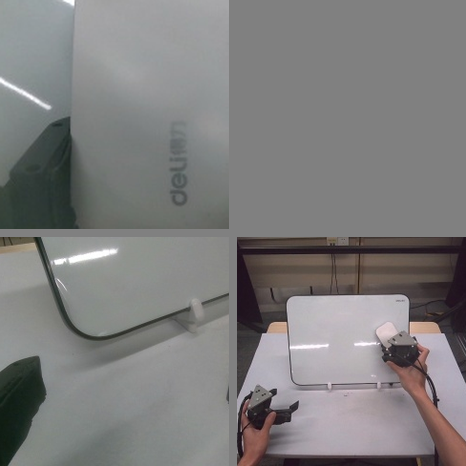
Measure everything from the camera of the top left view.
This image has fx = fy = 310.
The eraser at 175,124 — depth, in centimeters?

8.0 centimeters.

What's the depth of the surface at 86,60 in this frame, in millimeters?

86 millimeters.

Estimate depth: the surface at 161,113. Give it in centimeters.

8.1 centimeters.

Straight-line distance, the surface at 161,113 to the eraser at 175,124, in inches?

0.2 inches.

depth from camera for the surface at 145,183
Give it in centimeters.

8.0 centimeters.

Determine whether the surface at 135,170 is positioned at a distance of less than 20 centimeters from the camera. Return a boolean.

True

